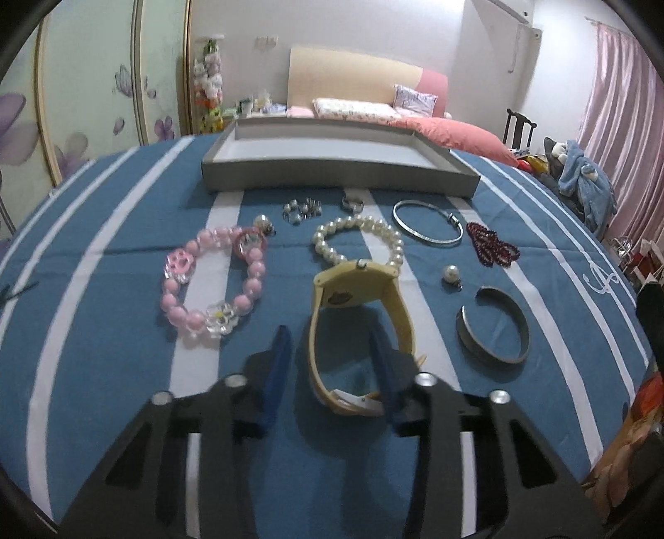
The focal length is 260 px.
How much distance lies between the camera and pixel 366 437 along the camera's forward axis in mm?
101

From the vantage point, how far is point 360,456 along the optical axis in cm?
9.5

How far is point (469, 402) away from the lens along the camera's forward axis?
0.206ft

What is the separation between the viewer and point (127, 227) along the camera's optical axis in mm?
187

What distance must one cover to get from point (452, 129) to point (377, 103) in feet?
3.62

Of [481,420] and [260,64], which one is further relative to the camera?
[260,64]

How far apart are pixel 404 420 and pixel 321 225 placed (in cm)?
16.0

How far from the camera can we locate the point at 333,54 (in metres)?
1.54

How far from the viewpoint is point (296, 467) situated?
8.8 cm

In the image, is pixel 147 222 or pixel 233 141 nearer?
pixel 147 222

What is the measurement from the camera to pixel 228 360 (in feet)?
0.40

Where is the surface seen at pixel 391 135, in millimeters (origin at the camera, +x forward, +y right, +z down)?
(407, 109, -245)

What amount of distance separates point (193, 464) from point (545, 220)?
1.678 feet

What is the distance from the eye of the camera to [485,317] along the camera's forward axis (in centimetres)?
15.9

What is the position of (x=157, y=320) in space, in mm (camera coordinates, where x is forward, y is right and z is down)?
(129, -108, 31)

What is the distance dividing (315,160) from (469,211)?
0.19m

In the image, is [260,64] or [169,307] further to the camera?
[260,64]
